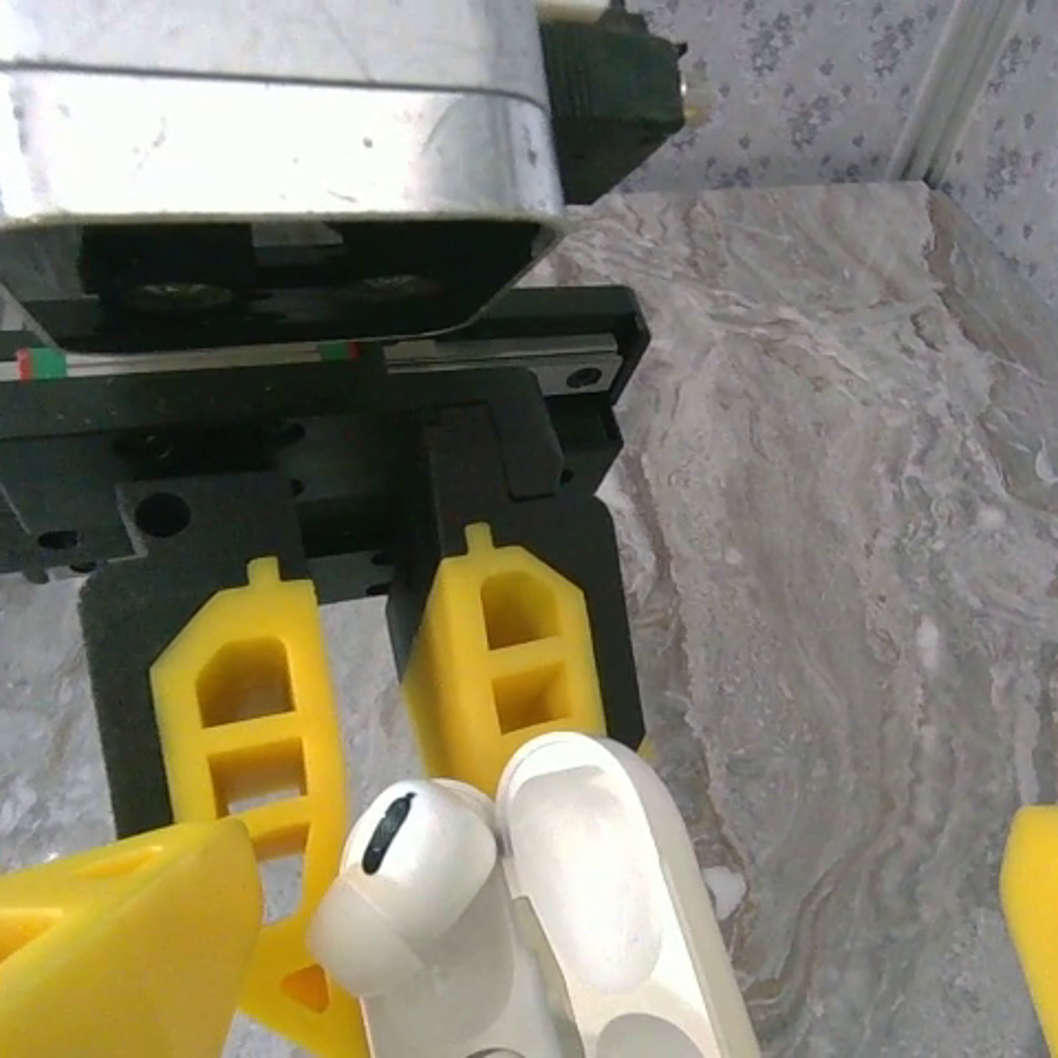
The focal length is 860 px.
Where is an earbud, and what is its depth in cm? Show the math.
Position in the image: (422, 849)
Opposite edges: (348, 839), (453, 923)
Span in the image = √((453 − 348)² + (923 − 839)²) = 134 px
Physical span ≈ 1.5 cm
Distance = focal length × physical span / span in the image = 860 × 1.5 / 134 = 9.6 cm
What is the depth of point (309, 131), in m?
0.062
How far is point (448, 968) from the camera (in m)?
0.097
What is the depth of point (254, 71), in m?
0.060
